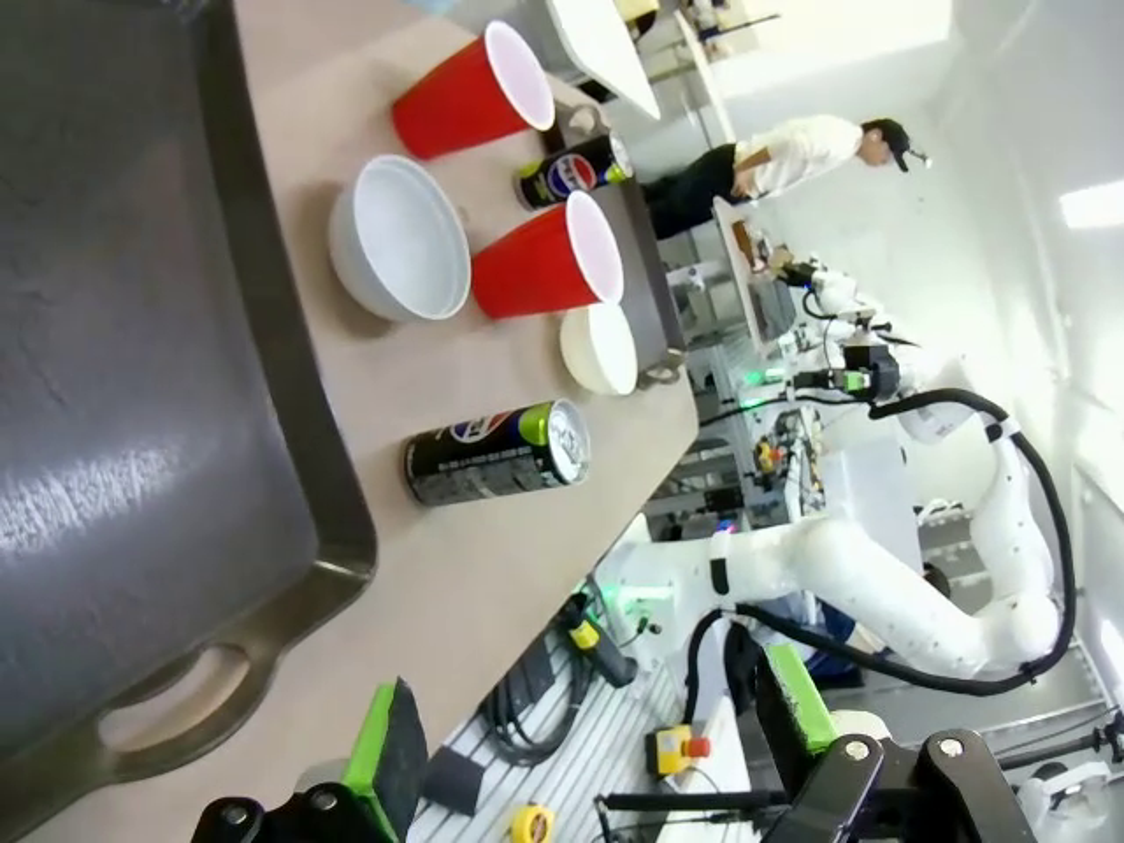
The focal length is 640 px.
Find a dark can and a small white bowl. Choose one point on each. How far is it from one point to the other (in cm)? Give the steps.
Dark can: pixel (529, 448), depth ≈ 37.5 cm
Small white bowl: pixel (396, 232), depth ≈ 43.3 cm
Gap in the image plane ≈ 18.2 cm
Depth gap = 43.3 − 37.5 = 5.8 cm
Distance = √(gap in the image plane² + depth gap²) = √(18.2² + 5.8²) = 19.1 cm
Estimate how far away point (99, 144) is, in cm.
24.5
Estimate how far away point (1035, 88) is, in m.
2.461
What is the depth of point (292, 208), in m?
0.381
